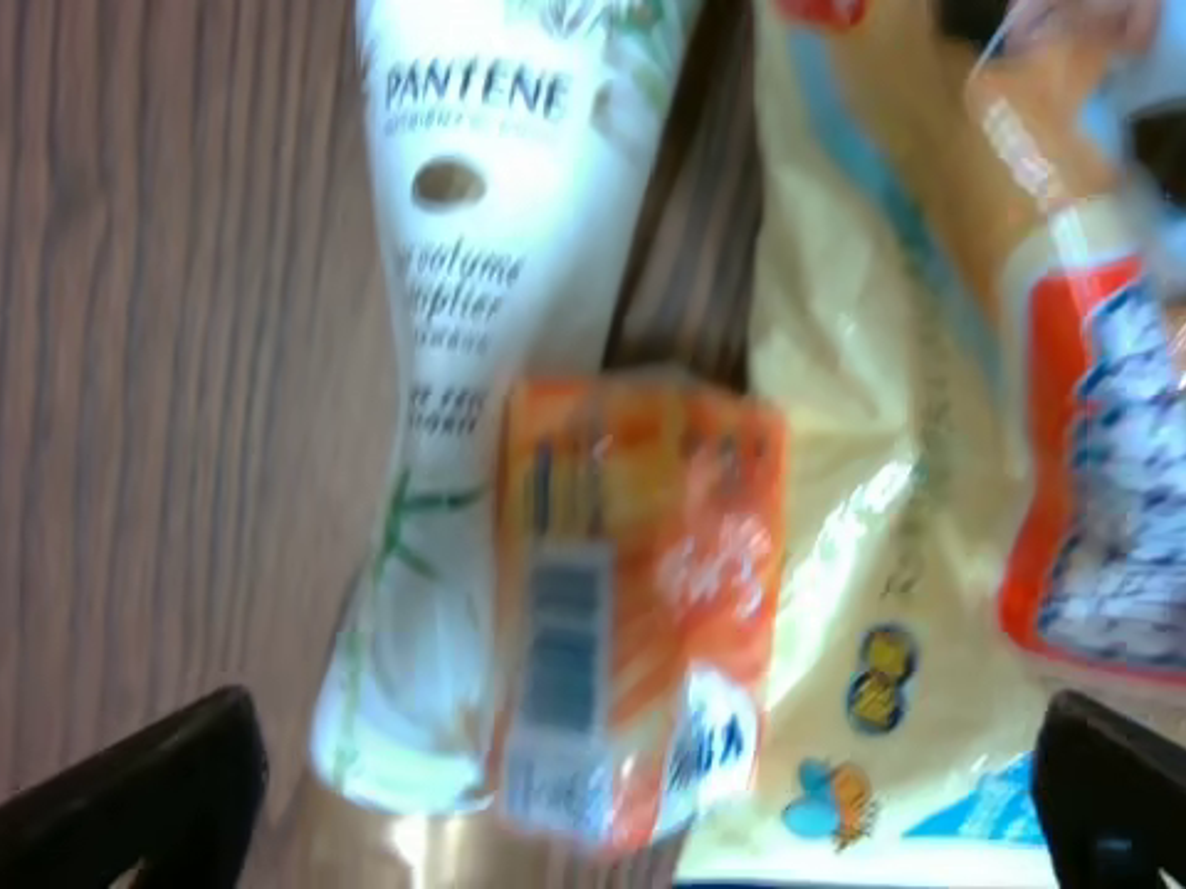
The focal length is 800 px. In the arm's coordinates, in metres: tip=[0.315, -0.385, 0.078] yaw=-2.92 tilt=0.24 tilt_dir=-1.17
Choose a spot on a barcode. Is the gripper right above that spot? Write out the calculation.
Barcode: pixel (567, 606)
Spot straight below the gripper: (653, 628)
Offset right in the image ≈ -0.013 m
Offset up in the image ≈ 0.004 m
Image right, in the arm's axes = (cos(yaw), sin(yaw)) = (cos(-2.92), sin(-2.92)) = (-0.976, -0.220)
Image up, in the arm's axes = (-sin(yaw), cos(yaw)) = (0.220, -0.976)
Move = offset right × image right + offset up × image up = -0.013 × (-0.976, -0.220) + 0.004 × (0.220, -0.976) = (0.014, -0.001) m
Target = tip + move = (0.315, -0.385) + (0.014, -0.001) = (0.329, -0.386) m
Distance to move = √(0.014² + (-0.001)²) = 0.014 m
Lined up (within 0.02 m)? 0.014 < 0.02, so yes
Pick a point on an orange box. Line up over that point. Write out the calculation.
Orange box: pixel (690, 593)
Spot straight below the gripper: (653, 628)
Offset right in the image ≈ 0.006 m
Offset up in the image ≈ 0.002 m
Image right, in the arm's axes = (cos(yaw), sin(yaw)) = (cos(-2.92), sin(-2.92)) = (-0.976, -0.220)
Image up, in the arm's axes = (-sin(yaw), cos(yaw)) = (0.220, -0.976)
Move = offset right × image right + offset up × image up = 0.006 × (-0.976, -0.220) + 0.002 × (0.220, -0.976) = (-0.005, -0.003) m
Target = tip + move = (0.315, -0.385) + (-0.005, -0.003) = (0.310, -0.388) m
Distance to move = √((-0.005)² + (-0.003)²) = 0.006 m
Lined up already (within 0.02 m)? 0.006 < 0.02, so yes
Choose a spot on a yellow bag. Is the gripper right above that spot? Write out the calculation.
Yellow bag: pixel (950, 497)
Spot straight below the gripper: (653, 628)
Offset right in the image ≈ 0.054 m
Offset up in the image ≈ 0.013 m
Image right, in the arm's axes = (cos(yaw), sin(yaw)) = (cos(-2.92), sin(-2.92)) = (-0.976, -0.220)
Image up, in the arm's axes = (-sin(yaw), cos(yaw)) = (0.220, -0.976)
Move = offset right × image right + offset up × image up = 0.054 × (-0.976, -0.220) + 0.013 × (0.220, -0.976) = (-0.050, -0.025) m
Target = tip + move = (0.315, -0.385) + (-0.050, -0.025) = (0.265, -0.410) m
Distance to move = √((-0.050)² + (-0.025)²) = 0.056 m
Lined up (within 0.02 m)? 0.056 ≥ 0.02, so no
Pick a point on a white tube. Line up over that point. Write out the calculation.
White tube: pixel (468, 297)
Spot straight below the gripper: (653, 628)
Offset right in the image ≈ -0.030 m
Offset up in the image ≈ 0.051 m
Image right, in the arm's axes = (cos(yaw), sin(yaw)) = (cos(-2.92), sin(-2.92)) = (-0.976, -0.220)
Image up, in the arm's axes = (-sin(yaw), cos(yaw)) = (0.220, -0.976)
Move = offset right × image right + offset up × image up = -0.030 × (-0.976, -0.220) + 0.051 × (0.220, -0.976) = (0.040, -0.043) m
Target = tip + move = (0.315, -0.385) + (0.040, -0.043) = (0.355, -0.428) m
Distance to move = √(0.040² + (-0.043)²) = 0.059 m
Lined up already (within 0.02 m)? 0.059 ≥ 0.02, so no
